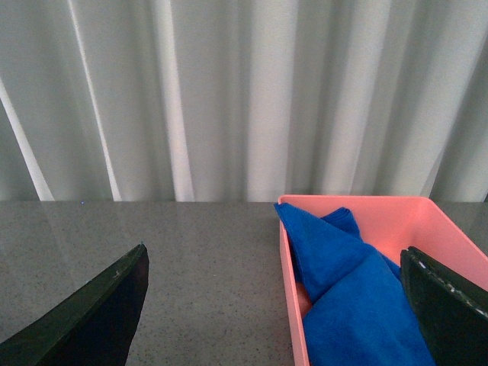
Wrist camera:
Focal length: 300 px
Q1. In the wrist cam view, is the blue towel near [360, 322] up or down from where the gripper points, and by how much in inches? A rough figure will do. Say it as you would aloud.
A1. Ten inches down.

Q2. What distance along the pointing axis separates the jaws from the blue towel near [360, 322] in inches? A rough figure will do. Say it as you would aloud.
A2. Six inches.

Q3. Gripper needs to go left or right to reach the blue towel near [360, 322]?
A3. Right.

